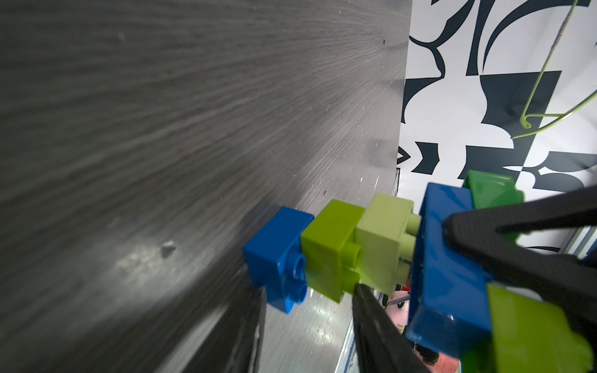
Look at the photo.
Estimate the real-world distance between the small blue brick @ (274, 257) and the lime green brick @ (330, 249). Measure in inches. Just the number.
0.8
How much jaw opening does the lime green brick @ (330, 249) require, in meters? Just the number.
0.023
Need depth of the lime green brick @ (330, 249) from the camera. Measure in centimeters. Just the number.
7.7
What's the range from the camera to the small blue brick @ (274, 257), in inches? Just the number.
3.0
